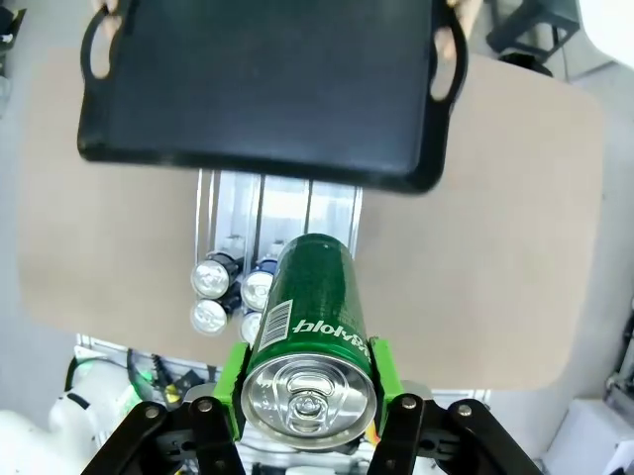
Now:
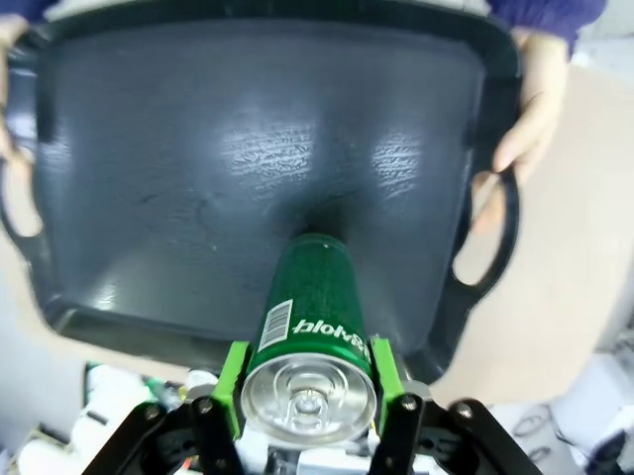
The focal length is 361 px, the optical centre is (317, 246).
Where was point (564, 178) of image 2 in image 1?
[524, 158]
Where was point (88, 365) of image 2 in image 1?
[76, 361]
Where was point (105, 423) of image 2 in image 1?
[86, 406]
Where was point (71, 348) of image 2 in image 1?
[67, 323]
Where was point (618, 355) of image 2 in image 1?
[609, 401]
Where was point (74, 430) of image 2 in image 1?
[53, 412]
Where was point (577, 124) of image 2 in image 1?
[529, 115]
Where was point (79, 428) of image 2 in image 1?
[59, 408]
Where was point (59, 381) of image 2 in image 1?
[34, 418]
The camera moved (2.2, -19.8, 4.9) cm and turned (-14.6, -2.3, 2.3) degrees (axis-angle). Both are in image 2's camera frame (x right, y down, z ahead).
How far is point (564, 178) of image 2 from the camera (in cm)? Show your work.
Same point in image 1: (524, 158)
Lens distortion: too large to triangulate
Depth ~ 41.3 cm
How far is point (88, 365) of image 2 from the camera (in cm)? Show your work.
Same point in image 1: (76, 361)
Lens distortion: too large to triangulate
Depth ~ 80.3 cm
